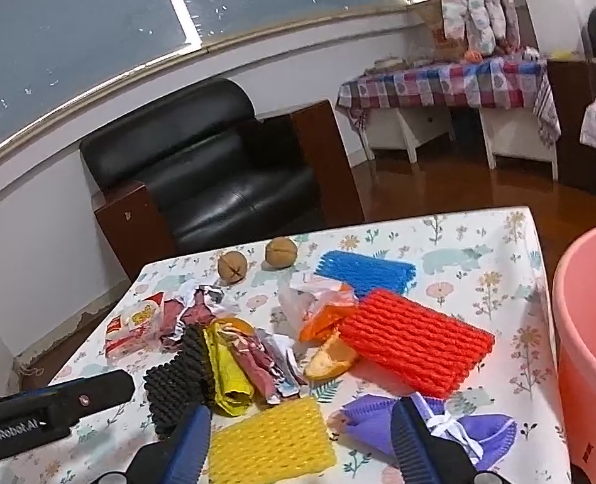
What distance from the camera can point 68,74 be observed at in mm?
1437

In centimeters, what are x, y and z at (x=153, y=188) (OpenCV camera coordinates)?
(-58.1, -23.3, 149.6)

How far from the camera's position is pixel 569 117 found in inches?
46.22

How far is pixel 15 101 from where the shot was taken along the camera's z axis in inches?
52.11

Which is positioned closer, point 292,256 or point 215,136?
point 292,256

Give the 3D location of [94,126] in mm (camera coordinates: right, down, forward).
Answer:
(-923, -566, 1561)

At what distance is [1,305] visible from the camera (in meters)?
1.47

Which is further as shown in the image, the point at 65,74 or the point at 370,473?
the point at 65,74

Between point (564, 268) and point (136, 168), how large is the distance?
162.0cm

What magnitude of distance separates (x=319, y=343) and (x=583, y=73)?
145.4 cm

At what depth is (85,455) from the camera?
0.26m

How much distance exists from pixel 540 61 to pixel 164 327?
1.62 meters

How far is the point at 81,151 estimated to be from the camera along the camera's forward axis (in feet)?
4.98

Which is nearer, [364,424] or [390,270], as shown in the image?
[364,424]

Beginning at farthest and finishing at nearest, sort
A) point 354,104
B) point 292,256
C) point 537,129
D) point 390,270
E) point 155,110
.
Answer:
point 354,104
point 155,110
point 537,129
point 292,256
point 390,270

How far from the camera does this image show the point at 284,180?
136.4 cm

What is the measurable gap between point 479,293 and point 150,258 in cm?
105.4

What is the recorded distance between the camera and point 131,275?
3.736 ft

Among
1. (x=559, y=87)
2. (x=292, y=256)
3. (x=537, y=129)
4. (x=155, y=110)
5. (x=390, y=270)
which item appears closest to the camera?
(x=390, y=270)

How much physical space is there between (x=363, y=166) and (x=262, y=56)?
0.91m

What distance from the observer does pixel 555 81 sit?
3.799 feet

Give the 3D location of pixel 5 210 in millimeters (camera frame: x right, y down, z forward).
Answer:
(-1337, -208, 1417)

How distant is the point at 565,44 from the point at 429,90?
83.4cm
